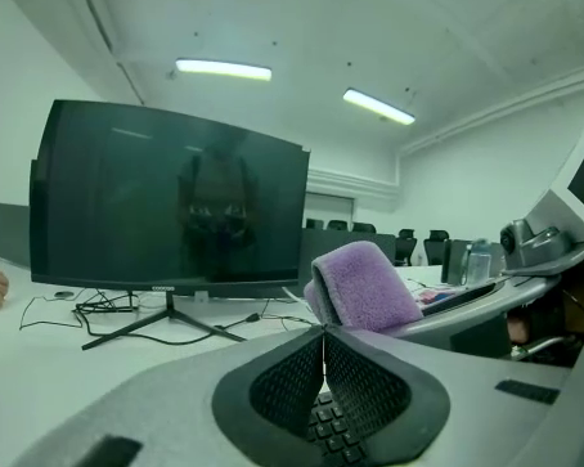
the spot at pixel [146, 242] depth estimate ... 34.5 centimetres
the spot at pixel [315, 75] depth estimate ... 245.7 centimetres
the dark monitor at [167, 200] depth estimate ... 35.7 centimetres
the spot at pixel [176, 328] depth estimate ... 39.5 centimetres
the cloth at [363, 284] depth estimate ... 11.4 centimetres
